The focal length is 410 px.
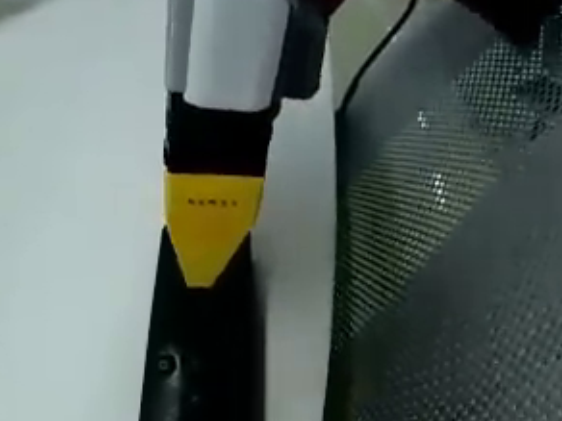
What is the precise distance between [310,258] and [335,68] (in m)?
0.210

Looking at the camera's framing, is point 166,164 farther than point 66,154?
No

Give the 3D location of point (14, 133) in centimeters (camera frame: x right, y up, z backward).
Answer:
(-16.5, 6.2, -22.3)

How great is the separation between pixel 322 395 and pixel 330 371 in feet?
0.061

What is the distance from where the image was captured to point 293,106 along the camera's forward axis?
0.270 meters

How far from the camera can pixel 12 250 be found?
6.29 inches

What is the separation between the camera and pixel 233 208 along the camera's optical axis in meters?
0.115

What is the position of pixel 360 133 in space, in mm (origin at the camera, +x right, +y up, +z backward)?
(48, 47, -239)

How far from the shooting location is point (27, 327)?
13.5 centimetres

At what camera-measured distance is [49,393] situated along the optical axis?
0.118 meters

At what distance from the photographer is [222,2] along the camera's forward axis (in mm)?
79

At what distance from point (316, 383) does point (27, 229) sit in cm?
15.0

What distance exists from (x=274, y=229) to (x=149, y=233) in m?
0.057

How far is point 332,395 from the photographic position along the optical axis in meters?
0.148

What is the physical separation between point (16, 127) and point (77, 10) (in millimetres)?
261

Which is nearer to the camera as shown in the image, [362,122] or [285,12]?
[285,12]

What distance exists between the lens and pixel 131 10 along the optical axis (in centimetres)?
39.4

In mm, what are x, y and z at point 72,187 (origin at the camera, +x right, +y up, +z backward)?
(-105, 17, -192)

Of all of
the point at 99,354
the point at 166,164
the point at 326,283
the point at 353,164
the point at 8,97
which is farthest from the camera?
the point at 8,97

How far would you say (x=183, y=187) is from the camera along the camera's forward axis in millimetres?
108

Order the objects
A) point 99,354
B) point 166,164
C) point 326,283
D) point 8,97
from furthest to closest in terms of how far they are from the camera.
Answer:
point 8,97, point 326,283, point 99,354, point 166,164

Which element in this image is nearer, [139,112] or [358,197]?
[358,197]

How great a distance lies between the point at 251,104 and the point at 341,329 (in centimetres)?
10.8
